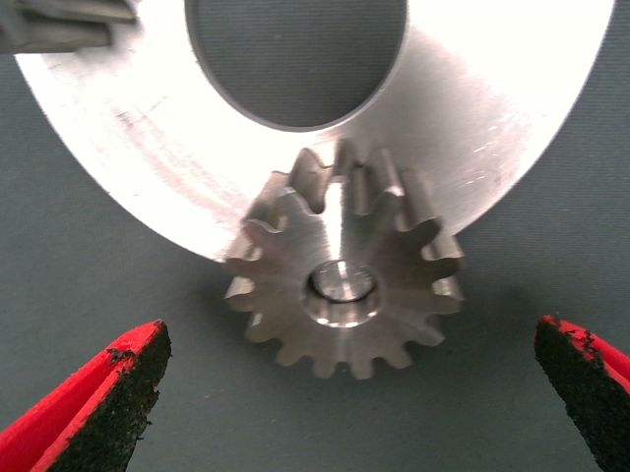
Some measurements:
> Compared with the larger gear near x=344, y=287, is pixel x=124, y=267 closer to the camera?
Nope
